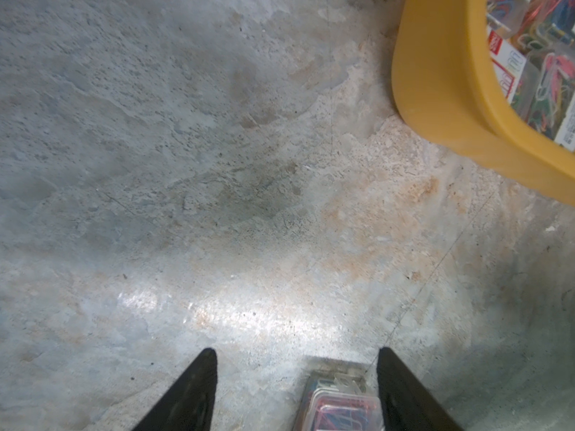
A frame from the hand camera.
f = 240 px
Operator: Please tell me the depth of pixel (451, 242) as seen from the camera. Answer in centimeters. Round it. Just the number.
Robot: 18
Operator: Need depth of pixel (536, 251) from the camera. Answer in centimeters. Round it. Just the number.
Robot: 20
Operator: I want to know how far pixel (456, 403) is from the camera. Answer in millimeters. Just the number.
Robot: 207
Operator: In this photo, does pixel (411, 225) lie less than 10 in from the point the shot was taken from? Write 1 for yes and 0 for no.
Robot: 1
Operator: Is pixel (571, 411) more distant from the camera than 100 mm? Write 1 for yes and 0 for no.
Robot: 1
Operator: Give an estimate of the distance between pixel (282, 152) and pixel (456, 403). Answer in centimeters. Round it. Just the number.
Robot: 25
